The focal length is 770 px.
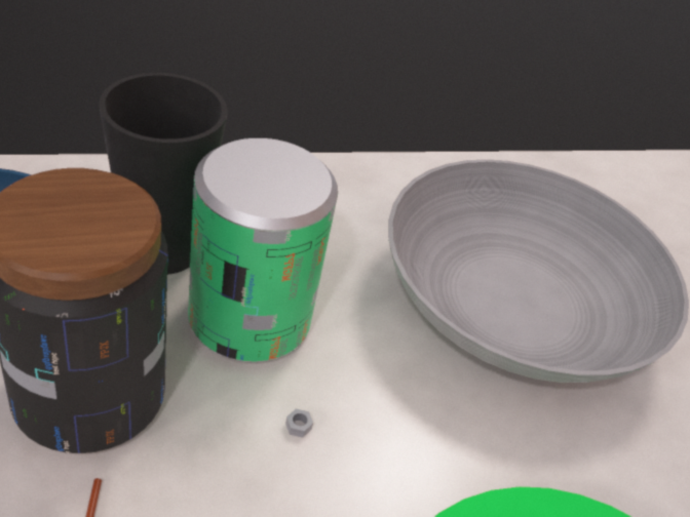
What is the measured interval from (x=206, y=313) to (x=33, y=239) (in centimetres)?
12.8

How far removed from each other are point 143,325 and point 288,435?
0.375ft

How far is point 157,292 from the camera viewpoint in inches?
13.39

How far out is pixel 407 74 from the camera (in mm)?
2436

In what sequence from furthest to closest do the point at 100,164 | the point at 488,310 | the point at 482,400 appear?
the point at 100,164 > the point at 488,310 > the point at 482,400

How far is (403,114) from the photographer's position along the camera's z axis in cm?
225.9

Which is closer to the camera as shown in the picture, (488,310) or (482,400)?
(482,400)

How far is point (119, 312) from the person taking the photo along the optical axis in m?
0.322

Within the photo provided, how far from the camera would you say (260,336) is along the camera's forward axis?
42.5 cm

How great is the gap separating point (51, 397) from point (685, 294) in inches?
14.65

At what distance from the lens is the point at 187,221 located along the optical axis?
45.4 cm

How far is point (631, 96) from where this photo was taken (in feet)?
8.496

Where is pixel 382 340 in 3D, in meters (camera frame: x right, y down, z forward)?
(0.023, 0.050, 0.475)

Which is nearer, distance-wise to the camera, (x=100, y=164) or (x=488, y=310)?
(x=488, y=310)

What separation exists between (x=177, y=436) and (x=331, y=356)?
0.103 metres

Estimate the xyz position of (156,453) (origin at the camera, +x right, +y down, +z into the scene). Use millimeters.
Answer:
(-96, 100, 393)

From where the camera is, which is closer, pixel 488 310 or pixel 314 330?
pixel 314 330

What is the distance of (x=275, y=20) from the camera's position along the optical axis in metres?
2.548

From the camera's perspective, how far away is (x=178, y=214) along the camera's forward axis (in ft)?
1.464

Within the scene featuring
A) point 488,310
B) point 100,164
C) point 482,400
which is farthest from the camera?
point 100,164

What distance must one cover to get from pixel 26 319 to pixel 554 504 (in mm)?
271

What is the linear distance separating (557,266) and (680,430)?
13.9 cm

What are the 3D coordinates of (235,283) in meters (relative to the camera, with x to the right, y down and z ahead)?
(-0.056, 0.013, 0.398)
